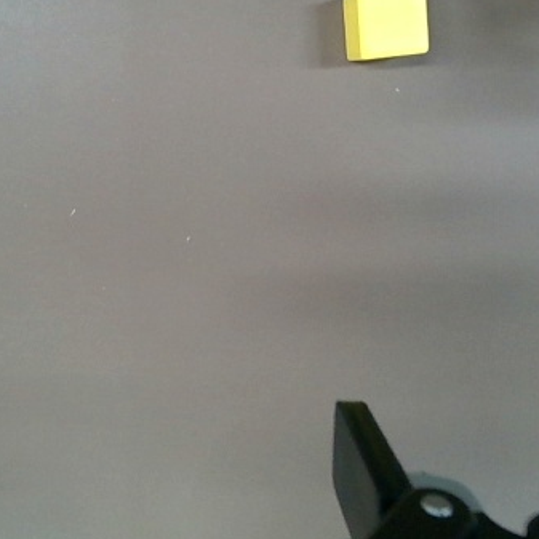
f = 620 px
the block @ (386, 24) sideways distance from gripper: Right by 14.8 centimeters.
